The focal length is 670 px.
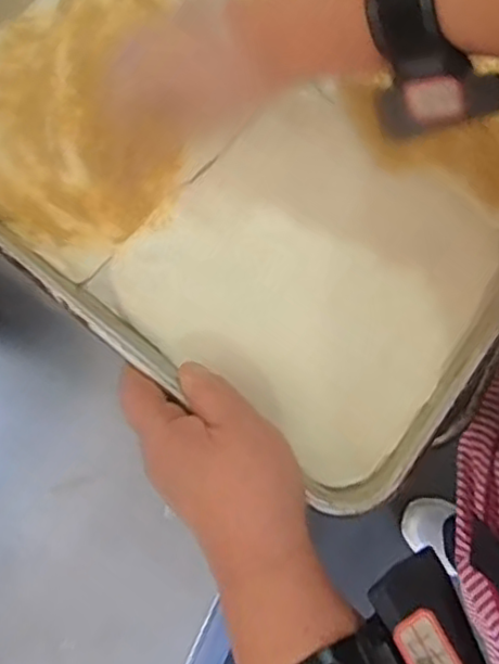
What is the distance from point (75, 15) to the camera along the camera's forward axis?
46.3 centimetres

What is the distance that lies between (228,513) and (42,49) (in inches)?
13.03

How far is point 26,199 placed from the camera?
1.439ft

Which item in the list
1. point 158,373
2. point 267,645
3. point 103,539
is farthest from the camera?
point 103,539

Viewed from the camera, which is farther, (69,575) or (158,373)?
(69,575)

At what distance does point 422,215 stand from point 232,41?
159 millimetres

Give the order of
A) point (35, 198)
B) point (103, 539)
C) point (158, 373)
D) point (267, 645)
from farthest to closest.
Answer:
1. point (103, 539)
2. point (35, 198)
3. point (158, 373)
4. point (267, 645)

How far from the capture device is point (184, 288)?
0.413 meters

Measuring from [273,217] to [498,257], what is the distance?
14.0cm

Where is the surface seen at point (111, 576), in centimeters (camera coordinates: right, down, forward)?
(-8.9, 15.7, 52.0)

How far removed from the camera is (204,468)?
1.135ft

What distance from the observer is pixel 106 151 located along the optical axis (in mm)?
435

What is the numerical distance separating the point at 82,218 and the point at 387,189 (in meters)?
0.192

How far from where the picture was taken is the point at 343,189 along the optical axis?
41.1 centimetres

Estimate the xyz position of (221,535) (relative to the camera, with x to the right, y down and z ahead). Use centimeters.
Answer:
(-1.0, 8.8, 33.9)

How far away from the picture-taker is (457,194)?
0.408 meters

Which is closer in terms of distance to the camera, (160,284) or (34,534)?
(160,284)

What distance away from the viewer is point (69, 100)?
17.72 inches

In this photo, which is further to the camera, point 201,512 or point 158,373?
point 158,373

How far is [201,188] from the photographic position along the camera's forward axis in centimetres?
42.1

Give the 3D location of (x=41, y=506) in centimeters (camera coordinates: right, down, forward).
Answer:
(-14.0, 11.2, 52.9)

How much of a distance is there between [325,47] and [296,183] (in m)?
0.101

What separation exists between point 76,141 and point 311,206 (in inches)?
6.32
